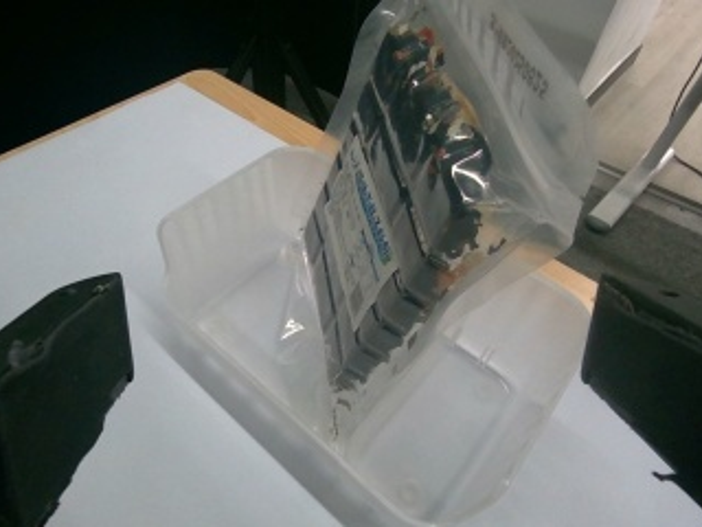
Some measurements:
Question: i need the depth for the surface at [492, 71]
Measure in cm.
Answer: 18 cm.

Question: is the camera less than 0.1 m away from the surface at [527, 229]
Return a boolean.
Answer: False

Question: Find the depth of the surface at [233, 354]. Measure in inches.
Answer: 13 in.

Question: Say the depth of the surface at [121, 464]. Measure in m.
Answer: 0.28 m.

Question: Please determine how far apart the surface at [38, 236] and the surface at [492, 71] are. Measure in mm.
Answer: 387 mm.

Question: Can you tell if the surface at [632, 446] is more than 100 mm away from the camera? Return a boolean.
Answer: True

